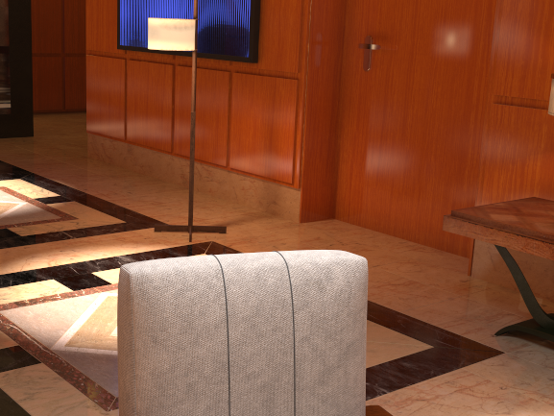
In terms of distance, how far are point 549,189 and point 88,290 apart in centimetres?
254

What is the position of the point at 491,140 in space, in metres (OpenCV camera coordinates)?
(1.21, -0.38, 4.90)

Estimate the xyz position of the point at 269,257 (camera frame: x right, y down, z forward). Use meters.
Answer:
(-0.02, 0.11, 1.82)

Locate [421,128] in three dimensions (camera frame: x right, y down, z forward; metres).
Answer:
(0.96, -0.53, 5.76)

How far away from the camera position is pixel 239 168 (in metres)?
6.70

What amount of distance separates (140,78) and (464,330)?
174 inches

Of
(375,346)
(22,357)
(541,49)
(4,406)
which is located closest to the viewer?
(4,406)

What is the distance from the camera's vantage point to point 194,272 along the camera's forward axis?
173cm

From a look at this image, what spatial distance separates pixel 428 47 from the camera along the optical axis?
564 cm

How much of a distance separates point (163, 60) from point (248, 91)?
1.23m

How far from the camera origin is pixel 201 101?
700cm

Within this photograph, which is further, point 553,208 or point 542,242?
point 553,208

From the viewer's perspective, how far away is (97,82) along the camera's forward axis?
8.29m

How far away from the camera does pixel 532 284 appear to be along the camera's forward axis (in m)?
4.84

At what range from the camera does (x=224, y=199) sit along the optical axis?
698cm

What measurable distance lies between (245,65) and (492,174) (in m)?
2.35

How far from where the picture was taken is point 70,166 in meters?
8.12

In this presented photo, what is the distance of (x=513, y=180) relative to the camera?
482cm

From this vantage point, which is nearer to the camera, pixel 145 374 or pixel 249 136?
pixel 145 374

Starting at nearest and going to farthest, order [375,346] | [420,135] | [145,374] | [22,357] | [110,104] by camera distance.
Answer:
[145,374] → [22,357] → [375,346] → [420,135] → [110,104]

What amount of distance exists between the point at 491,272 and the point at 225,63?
279 cm

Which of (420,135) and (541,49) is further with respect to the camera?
(420,135)

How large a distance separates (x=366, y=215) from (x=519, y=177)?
63.6 inches
